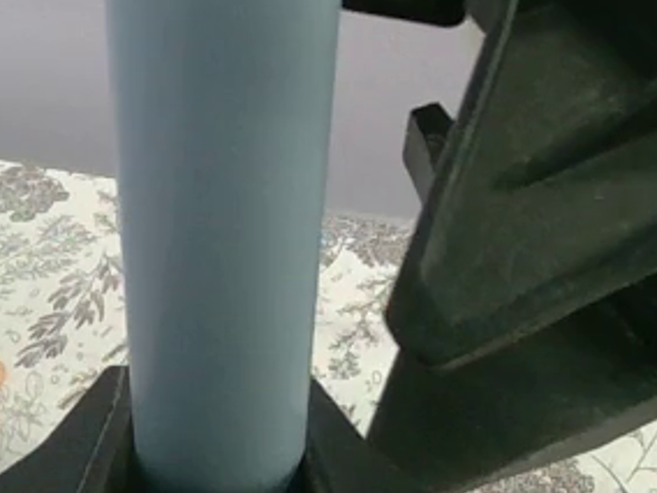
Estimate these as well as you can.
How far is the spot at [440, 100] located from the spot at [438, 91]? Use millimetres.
From the spot at [440, 100] to the spot at [438, 91] it is 7 mm.
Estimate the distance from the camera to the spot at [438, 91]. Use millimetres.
Measured from the camera, the spot at [438, 91] is 678 mm away.
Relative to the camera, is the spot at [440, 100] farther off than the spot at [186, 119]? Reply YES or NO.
YES
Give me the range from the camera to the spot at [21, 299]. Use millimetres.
Relative to the camera, the spot at [21, 299] sits at a depth of 571 mm.
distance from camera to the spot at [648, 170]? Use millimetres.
The photo places the spot at [648, 170] at a depth of 171 mm.
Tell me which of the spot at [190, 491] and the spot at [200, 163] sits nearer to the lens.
When the spot at [190, 491] and the spot at [200, 163] are compared by distance to the camera, the closer is the spot at [200, 163].
